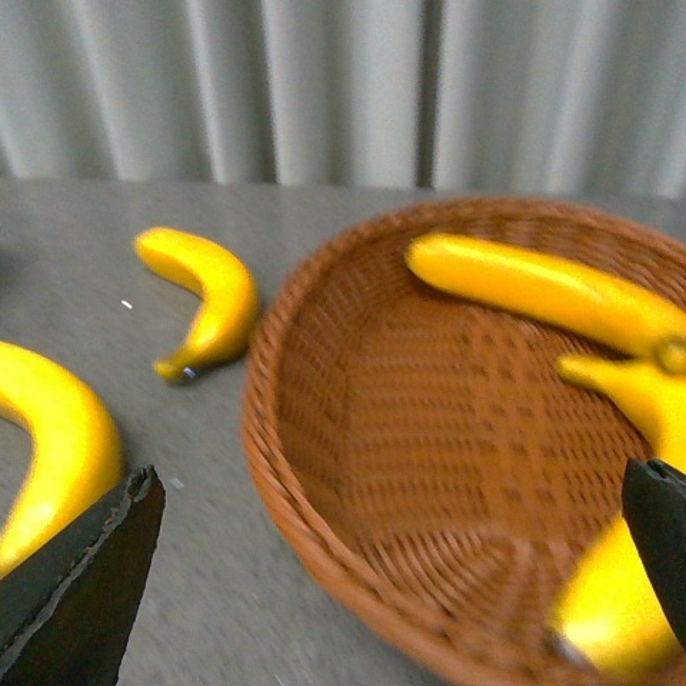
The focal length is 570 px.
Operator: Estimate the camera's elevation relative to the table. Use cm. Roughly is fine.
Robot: 23 centimetres.
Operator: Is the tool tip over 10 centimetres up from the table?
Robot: Yes.
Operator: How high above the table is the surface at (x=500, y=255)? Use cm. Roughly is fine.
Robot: 6 centimetres.
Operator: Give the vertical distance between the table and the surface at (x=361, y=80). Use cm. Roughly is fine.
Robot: 10 centimetres.
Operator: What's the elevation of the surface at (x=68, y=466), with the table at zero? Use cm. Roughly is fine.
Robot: 4 centimetres.
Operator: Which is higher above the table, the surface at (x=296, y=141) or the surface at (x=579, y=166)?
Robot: The surface at (x=296, y=141).
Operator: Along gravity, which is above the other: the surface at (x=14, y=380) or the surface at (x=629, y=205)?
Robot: The surface at (x=14, y=380).
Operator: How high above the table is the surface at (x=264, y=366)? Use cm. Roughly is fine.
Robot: 7 centimetres.
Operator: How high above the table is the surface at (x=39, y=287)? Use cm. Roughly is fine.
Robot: 0 centimetres.
